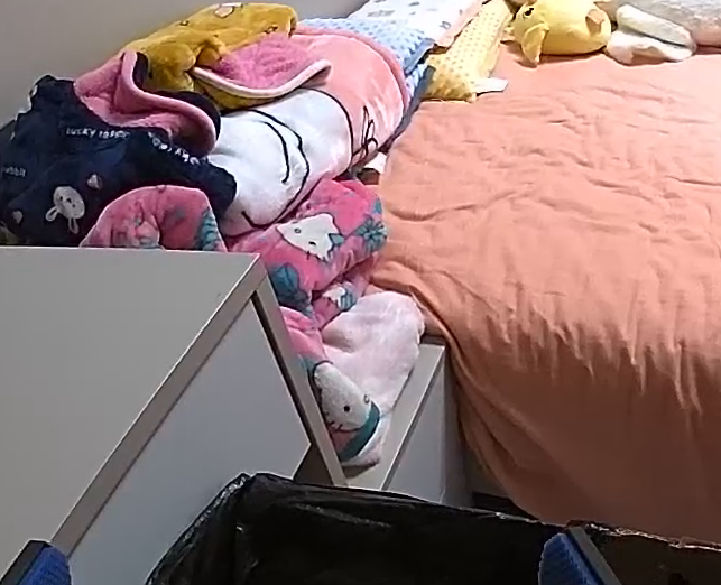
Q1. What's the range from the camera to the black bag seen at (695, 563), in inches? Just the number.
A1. 12.2

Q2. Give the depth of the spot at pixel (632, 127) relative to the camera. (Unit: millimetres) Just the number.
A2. 1051

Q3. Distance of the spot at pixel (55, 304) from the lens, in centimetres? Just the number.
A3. 46.6

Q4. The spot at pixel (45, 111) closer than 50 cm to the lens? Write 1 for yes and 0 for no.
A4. 0

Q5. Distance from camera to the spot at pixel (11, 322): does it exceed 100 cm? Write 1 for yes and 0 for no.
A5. 0

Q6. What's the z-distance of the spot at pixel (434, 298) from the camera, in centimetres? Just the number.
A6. 83.0

